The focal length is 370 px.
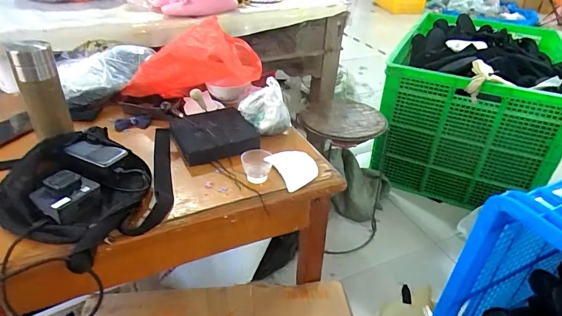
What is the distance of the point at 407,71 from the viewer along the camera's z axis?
132.9 centimetres

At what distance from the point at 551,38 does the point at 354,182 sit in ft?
4.56

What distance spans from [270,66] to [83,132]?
0.73 meters

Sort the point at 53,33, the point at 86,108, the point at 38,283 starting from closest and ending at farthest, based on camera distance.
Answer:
the point at 38,283 → the point at 86,108 → the point at 53,33

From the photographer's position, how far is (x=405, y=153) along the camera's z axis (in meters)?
1.50

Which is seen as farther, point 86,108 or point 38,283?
point 86,108

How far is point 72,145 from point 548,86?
1.45 m

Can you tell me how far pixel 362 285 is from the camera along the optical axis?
1172 mm

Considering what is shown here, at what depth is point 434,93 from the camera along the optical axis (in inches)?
52.08

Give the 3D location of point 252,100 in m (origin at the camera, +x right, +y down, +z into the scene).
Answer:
(-0.056, -0.114, 0.734)

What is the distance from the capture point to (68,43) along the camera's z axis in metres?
0.99

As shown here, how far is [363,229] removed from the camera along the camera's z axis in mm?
1370

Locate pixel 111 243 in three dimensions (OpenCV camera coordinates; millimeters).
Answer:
(-246, 124, 544)

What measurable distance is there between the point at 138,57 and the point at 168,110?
0.856 ft

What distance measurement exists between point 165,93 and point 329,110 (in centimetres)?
55.1

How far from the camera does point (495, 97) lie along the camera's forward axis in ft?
4.08

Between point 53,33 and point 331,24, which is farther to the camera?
point 331,24

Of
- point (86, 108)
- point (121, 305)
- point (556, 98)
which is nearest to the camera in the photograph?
point (121, 305)

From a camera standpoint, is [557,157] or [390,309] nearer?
[390,309]

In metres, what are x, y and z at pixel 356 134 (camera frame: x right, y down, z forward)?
(0.224, -0.069, 1.100)

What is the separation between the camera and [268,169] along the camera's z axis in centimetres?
66.4

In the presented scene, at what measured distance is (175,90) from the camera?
2.801ft

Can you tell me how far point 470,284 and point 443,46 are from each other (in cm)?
126.3
